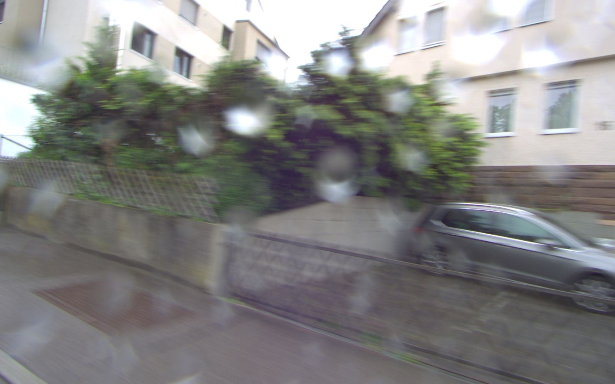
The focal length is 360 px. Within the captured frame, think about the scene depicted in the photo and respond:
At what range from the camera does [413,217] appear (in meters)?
9.54

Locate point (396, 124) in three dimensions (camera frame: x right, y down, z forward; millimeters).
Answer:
(1714, -1254, 7120)

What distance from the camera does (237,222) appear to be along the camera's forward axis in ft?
16.5

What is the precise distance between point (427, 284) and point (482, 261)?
3.81 ft

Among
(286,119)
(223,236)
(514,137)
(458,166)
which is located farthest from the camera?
(514,137)

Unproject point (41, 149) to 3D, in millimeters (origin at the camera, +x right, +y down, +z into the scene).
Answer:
(-5830, -898, 7941)

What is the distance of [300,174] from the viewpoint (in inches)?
219

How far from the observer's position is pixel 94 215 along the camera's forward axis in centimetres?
609

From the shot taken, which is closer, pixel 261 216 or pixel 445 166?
pixel 261 216

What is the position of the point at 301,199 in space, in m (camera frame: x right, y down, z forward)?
(-0.10, 0.14, 6.63)

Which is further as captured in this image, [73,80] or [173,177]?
[73,80]

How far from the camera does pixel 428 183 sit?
9813 mm

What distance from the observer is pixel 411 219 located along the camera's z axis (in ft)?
31.0

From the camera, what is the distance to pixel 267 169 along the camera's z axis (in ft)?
17.5

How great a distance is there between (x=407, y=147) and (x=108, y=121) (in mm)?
5528

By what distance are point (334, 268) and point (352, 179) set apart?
1678mm

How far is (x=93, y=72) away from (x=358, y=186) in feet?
17.7

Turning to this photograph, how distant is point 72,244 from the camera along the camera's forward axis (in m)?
6.39

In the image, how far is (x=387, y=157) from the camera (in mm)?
7031

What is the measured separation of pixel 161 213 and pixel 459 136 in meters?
7.67

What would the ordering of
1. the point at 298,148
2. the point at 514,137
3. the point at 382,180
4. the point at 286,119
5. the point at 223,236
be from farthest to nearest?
the point at 514,137 > the point at 382,180 > the point at 286,119 > the point at 298,148 > the point at 223,236

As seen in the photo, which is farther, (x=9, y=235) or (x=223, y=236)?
(x=9, y=235)

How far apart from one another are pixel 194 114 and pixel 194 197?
4.05ft
